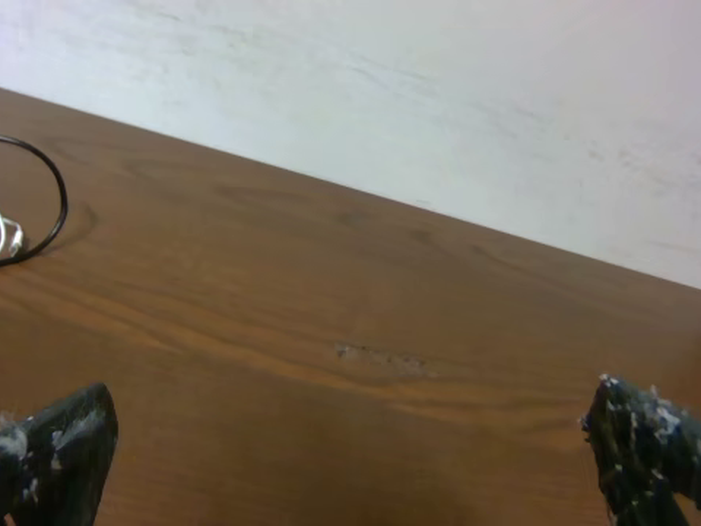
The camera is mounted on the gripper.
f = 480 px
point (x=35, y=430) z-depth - 0.07 metres
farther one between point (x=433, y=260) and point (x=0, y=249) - Point (x=433, y=260)
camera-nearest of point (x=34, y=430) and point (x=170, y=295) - Point (x=34, y=430)
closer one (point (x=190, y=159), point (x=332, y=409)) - Point (x=332, y=409)
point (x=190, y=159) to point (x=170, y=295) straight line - 0.24 metres
